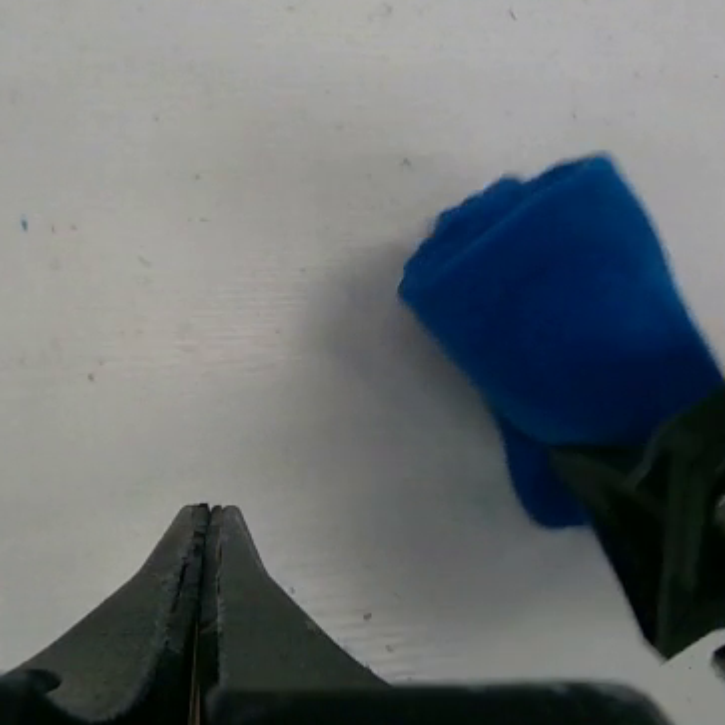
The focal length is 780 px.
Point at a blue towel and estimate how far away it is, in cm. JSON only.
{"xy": [538, 282], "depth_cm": 23.3}
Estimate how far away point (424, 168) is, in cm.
33.1
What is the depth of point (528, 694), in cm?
3.3
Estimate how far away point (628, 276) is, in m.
0.232
